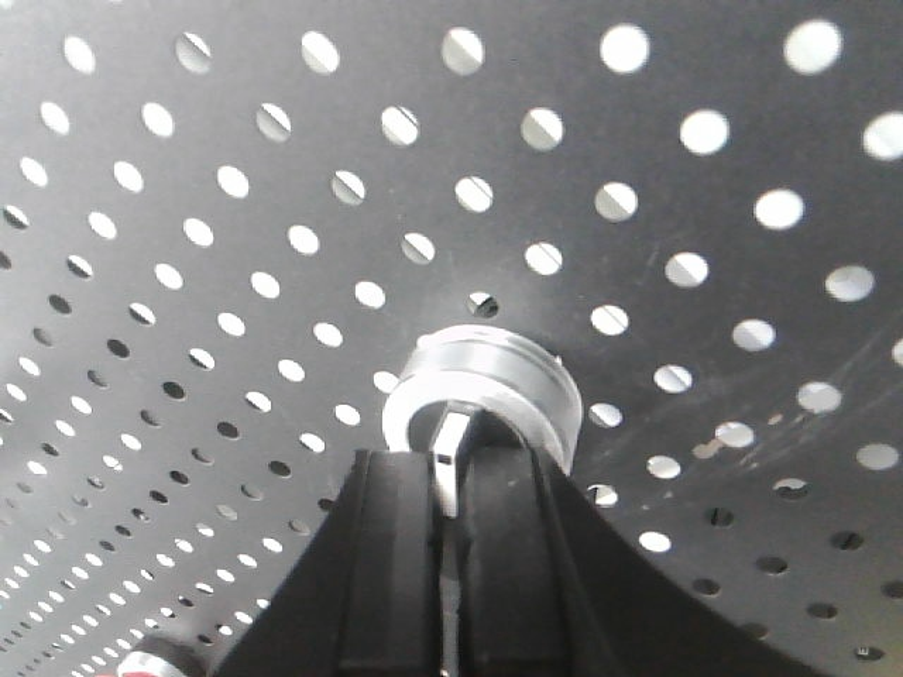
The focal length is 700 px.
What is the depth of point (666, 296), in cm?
13.2
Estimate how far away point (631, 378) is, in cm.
14.6
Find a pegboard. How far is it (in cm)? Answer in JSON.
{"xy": [676, 210], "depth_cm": 12.2}
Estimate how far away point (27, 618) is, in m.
0.30
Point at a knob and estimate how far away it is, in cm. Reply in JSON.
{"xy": [480, 380], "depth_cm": 12.7}
